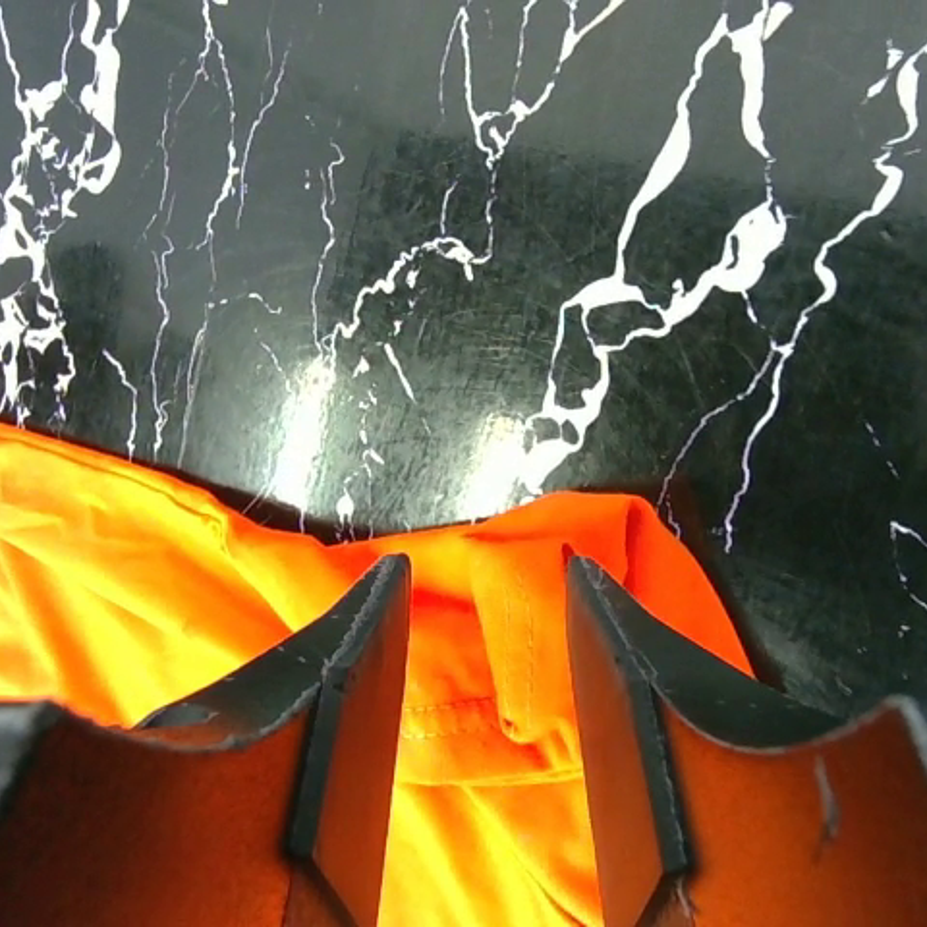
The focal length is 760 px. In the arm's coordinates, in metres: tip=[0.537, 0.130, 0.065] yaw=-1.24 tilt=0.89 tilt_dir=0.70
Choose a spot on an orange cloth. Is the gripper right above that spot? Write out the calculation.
Orange cloth: pixel (43, 568)
Where the gripper would land: (518, 556)
Gap right in the image ≈ -0.205 m
Gap up in the image ≈ -0.024 m
Image right, in the arm's axes = (cos(yaw), sin(yaw)) = (cos(-1.24), sin(-1.24)) = (0.325, -0.946)
Image up, in the arm's axes = (-sin(yaw), cos(yaw)) = (0.946, 0.325)
Move = gap right · image right + gap up · image up = -0.205 · (0.325, -0.946) + (-0.024) · (0.946, 0.325) = (-0.089, 0.186) m
Goal = tip + move = (0.537, 0.130) + (-0.089, 0.186) = (0.448, 0.316) m
Length of the move = √((-0.089)² + 0.186²) = 0.206 m
Lined up (within 0.02 m)? 0.206 ≥ 0.02, so no
